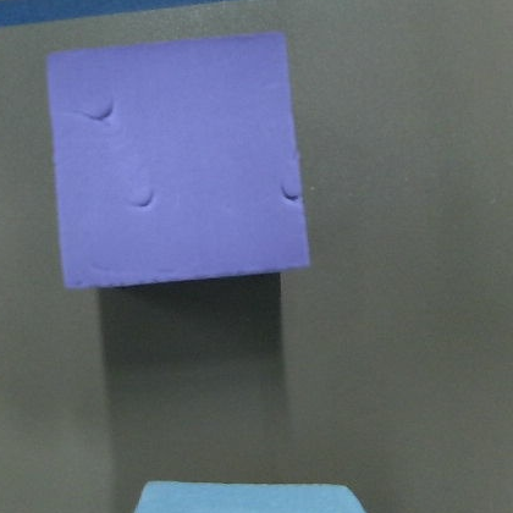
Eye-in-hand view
Q1. How far away does the purple block sit from the point where this was shot? Answer in a sentence.
A1. Measured from the camera, the purple block is 5.5 inches away.

Q2. What gripper opening do I need for the purple block? Answer in a sentence.
A2. The purple block is approximately 2.4 inches in width.

